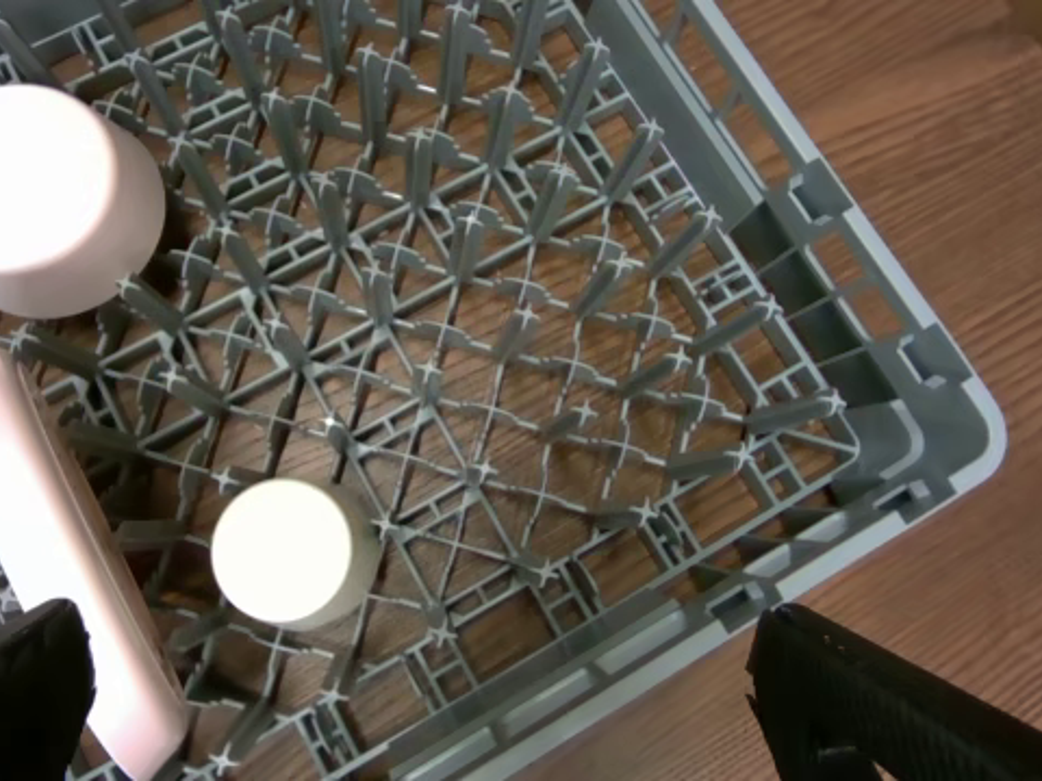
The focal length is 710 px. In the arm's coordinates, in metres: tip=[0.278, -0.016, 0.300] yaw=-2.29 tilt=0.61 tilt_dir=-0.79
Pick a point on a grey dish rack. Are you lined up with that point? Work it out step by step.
Grey dish rack: pixel (628, 469)
Going straight down, the gripper lands at: (398, 547)
Offset right in the image ≈ 0.130 m
Offset up in the image ≈ 0.043 m
Image right, in the arm's axes = (cos(yaw), sin(yaw)) = (cos(-2.29), sin(-2.29)) = (-0.659, -0.752)
Image up, in the arm's axes = (-sin(yaw), cos(yaw)) = (0.752, -0.659)
Move = offset right * image right + offset up * image up = 0.130 * (-0.659, -0.752) + 0.043 * (0.752, -0.659) = (-0.053, -0.126) m
Goal = tip + move = (0.278, -0.016) + (-0.053, -0.126) = (0.225, -0.142) m
Length of the move = sqrt((-0.053)^2 + (-0.126)^2) = 0.137 m
Lined up (within 0.02 m)? 0.137 >= 0.02, so no
